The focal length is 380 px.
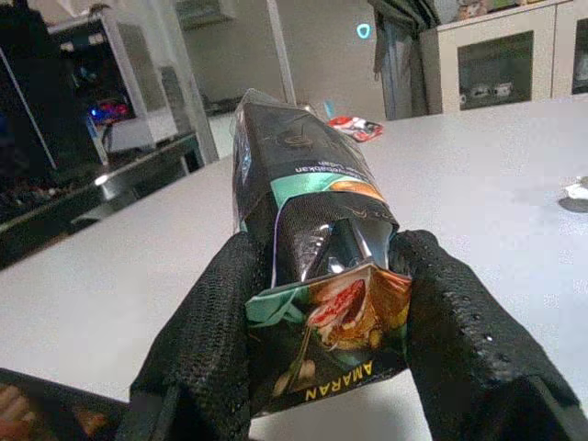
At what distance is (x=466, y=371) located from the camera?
0.198ft

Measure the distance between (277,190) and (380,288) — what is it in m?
0.036

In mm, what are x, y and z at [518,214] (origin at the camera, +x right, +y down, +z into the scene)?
(164, -5, 275)

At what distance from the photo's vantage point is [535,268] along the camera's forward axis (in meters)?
0.213

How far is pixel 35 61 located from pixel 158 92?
1.320 feet

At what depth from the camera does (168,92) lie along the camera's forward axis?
1.297m

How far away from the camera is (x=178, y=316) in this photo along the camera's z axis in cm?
6.5

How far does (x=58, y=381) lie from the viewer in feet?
0.671

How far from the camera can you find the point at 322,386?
0.077m

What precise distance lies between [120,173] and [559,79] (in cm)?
135.2

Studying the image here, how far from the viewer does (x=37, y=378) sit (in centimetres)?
21.3

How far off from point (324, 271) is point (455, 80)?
1.325 metres

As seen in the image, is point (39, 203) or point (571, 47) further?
point (571, 47)

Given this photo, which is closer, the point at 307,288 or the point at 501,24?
the point at 307,288

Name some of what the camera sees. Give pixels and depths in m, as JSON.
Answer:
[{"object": "packet", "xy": [317, 211], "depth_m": 0.087}]

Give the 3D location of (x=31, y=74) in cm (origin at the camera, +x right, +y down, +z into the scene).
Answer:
(-58.2, -32.2, 81.9)

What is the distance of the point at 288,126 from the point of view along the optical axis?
12.3cm

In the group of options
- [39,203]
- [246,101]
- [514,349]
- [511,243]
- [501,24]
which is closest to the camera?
[514,349]
